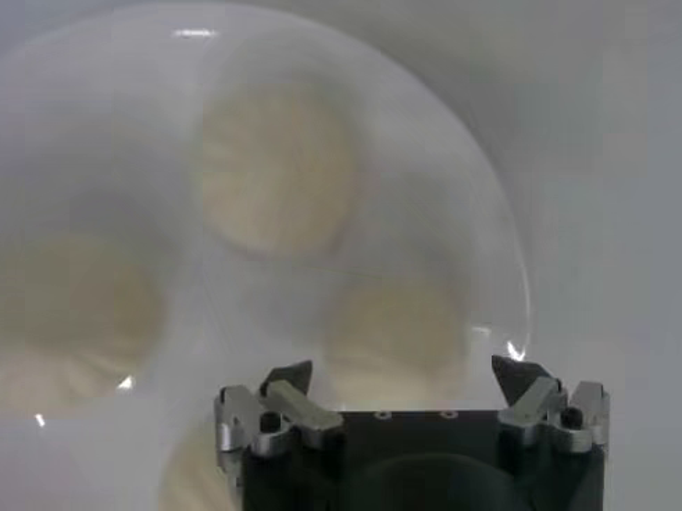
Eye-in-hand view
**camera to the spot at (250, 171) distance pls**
Approx. 23.9 cm

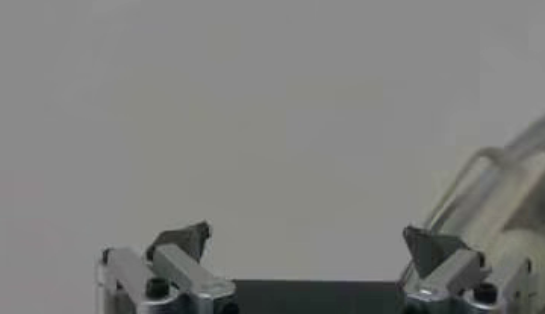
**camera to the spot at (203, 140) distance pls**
Approx. 65.4 cm

